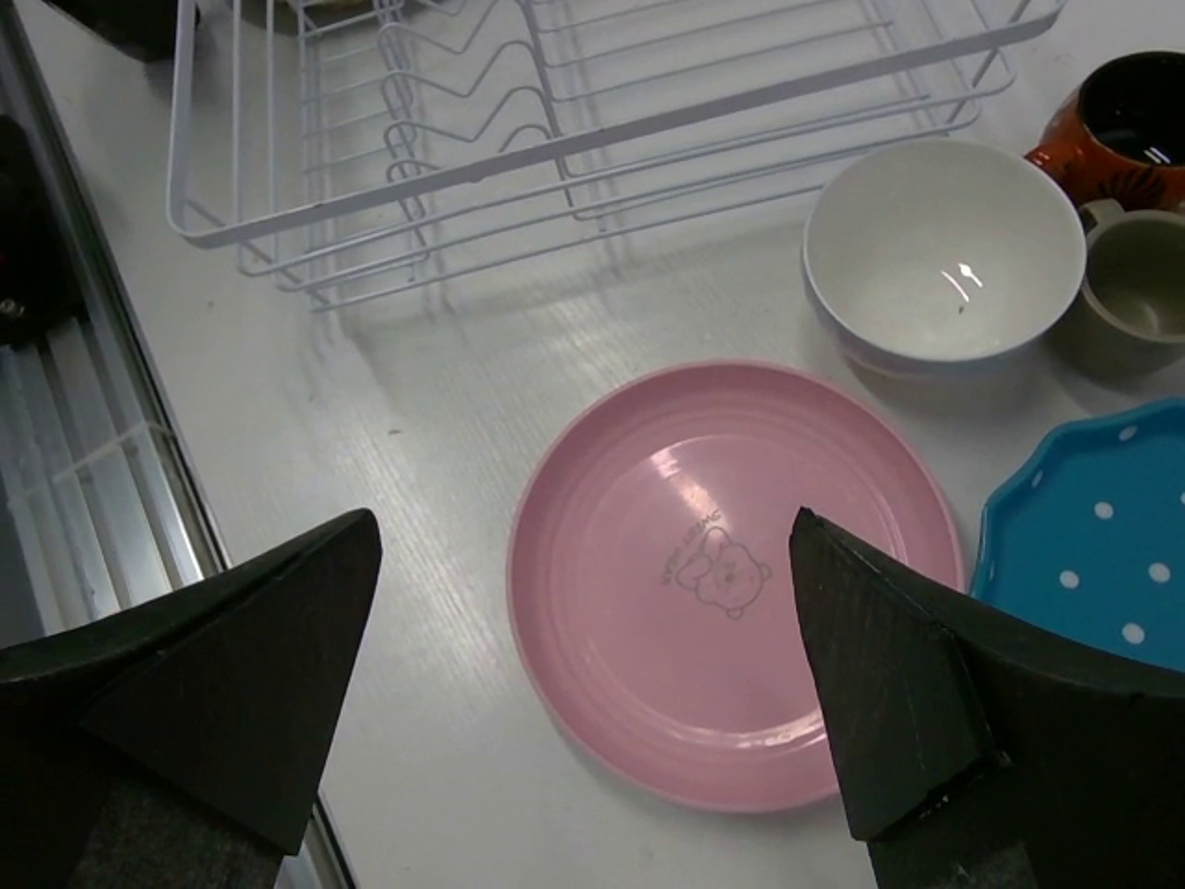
Need to know the nearer one: the white bowl or the grey-beige mug. Answer in a sentence.

Weighing the white bowl against the grey-beige mug for camera distance, the nearer is the grey-beige mug.

In the actual world, the pink plate @ (656, 625) is how far from the grey-beige mug @ (1121, 332)? Round it. Answer in a sentence.

The pink plate @ (656, 625) and the grey-beige mug @ (1121, 332) are 9 inches apart.

2.1 inches wide hole, the white bowl pass or not
Write 1 for yes and 0 for no.

0

